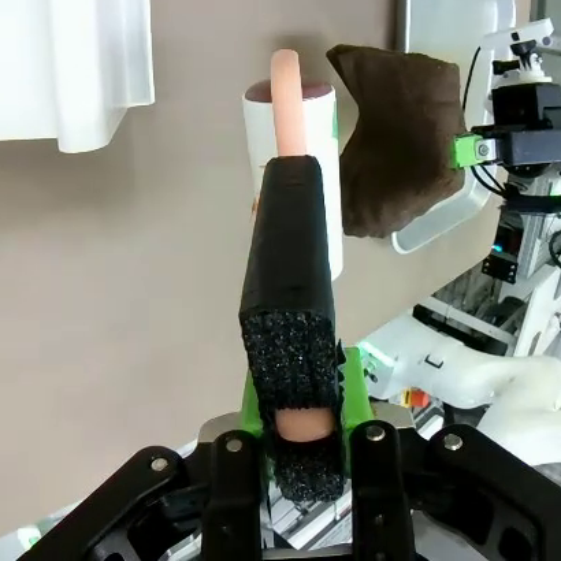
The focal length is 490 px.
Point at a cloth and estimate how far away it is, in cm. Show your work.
Pixel: (397, 171)
Opposite edges: (347, 142), (465, 132)
Apparent span = √((465 - 347)² + (142 - 132)²) = 118 px
Real span ≈ 9.2 cm
Distance = focal length · real span / apparent span = 490 · 9.2 / 118 = 38.2 cm
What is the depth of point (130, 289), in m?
0.384
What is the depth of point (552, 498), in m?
0.079
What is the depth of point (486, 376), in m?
0.839
